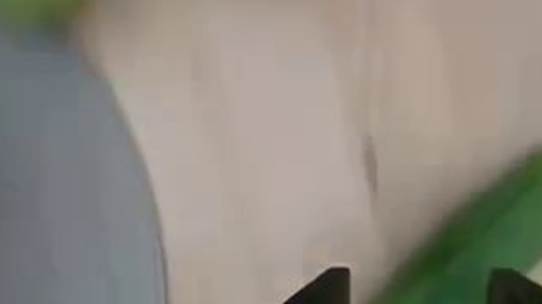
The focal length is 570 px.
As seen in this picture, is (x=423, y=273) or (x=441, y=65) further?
(x=441, y=65)

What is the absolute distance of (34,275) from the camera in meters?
0.26

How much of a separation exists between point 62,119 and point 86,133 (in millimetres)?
13

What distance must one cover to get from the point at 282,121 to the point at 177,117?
0.05 metres

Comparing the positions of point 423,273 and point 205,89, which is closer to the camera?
point 423,273

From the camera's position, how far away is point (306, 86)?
0.812 feet

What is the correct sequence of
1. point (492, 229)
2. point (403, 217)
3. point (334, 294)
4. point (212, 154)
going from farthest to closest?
point (212, 154), point (403, 217), point (492, 229), point (334, 294)

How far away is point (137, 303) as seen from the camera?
249 mm

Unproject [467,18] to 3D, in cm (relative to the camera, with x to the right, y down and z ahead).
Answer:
(8.4, -5.7, 23.7)

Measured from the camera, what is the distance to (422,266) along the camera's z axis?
21.9 centimetres

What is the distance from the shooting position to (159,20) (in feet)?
0.87

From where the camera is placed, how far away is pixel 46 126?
0.27 m

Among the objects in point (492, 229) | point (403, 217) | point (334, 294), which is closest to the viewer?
point (334, 294)

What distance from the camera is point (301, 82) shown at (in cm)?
24.8

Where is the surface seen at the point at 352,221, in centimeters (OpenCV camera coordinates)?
(3.4, 2.9, 23.5)

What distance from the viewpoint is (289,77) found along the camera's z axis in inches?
9.84

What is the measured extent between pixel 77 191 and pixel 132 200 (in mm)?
25

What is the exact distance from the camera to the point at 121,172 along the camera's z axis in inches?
10.22

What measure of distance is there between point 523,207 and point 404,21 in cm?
9.5

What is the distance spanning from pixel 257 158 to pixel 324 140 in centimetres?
2.9

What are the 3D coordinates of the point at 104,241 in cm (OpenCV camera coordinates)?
(-7.1, 4.0, 25.6)

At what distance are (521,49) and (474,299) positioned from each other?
0.351 ft

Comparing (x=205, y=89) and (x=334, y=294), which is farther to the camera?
(x=205, y=89)
